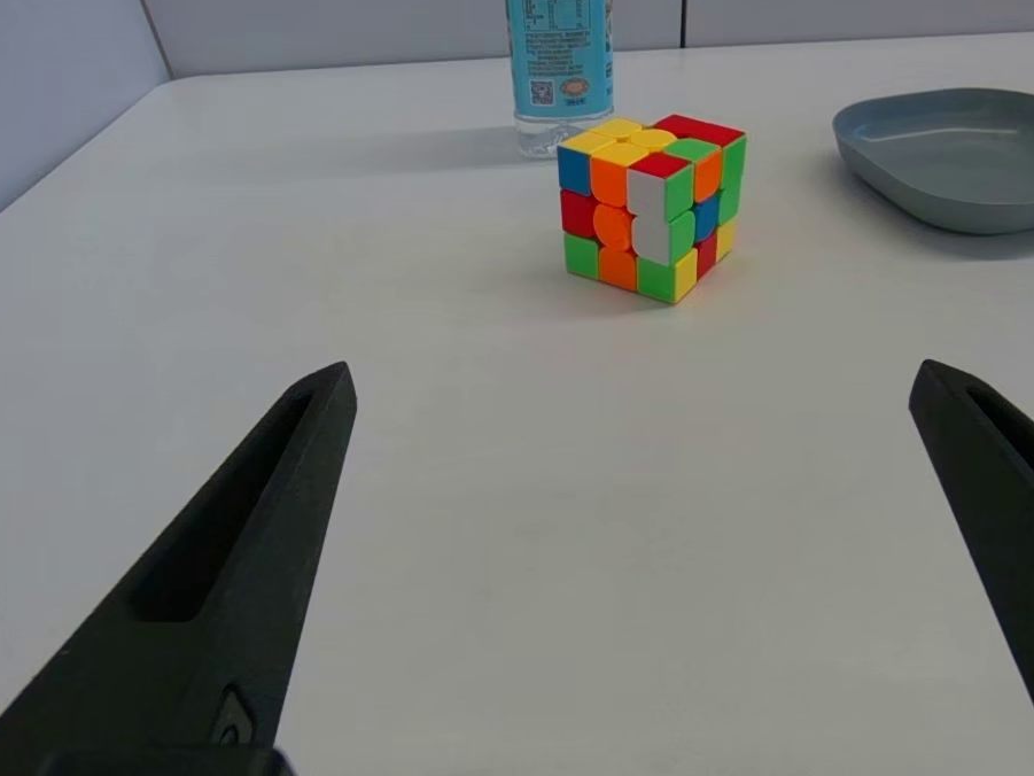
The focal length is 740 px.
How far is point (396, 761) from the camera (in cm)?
17.2
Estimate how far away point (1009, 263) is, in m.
0.323
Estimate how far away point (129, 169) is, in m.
0.449
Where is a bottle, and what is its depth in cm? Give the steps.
Position in the image: (562, 60)
Edge pixels: (512, 77), (610, 75)
Span in pixels = √((610 - 512)² + (77 - 75)²) = 98 px
Actual span ≈ 5.3 cm
Depth = focal length × actual span / span in pixels = 740 × 5.3 / 98 = 40.0 cm
